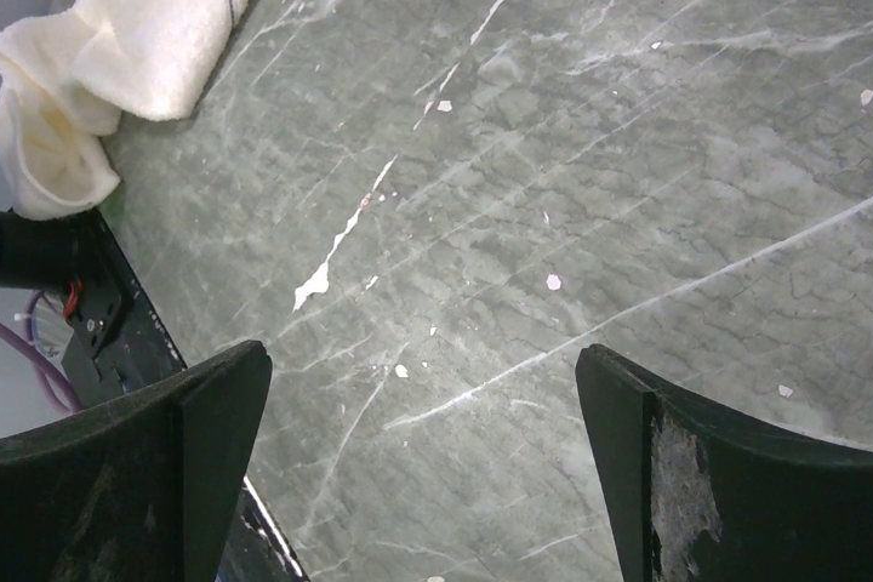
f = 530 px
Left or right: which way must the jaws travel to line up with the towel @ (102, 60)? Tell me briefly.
Should be left.
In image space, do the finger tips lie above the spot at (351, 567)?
Yes.
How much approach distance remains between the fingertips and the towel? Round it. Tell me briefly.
The towel: 12 in.
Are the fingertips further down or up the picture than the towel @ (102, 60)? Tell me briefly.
In the picture, the fingertips appear further down.
